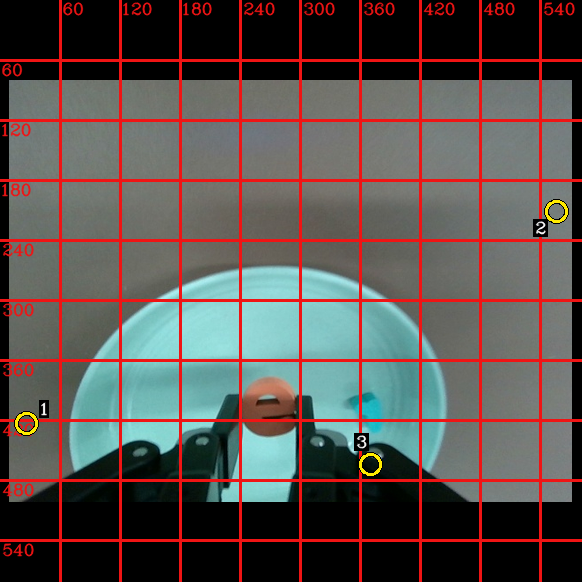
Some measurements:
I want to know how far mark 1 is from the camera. 19.0 cm.
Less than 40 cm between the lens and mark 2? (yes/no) Yes.
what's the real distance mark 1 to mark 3 19.5 cm.
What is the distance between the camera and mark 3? 10.4 cm.
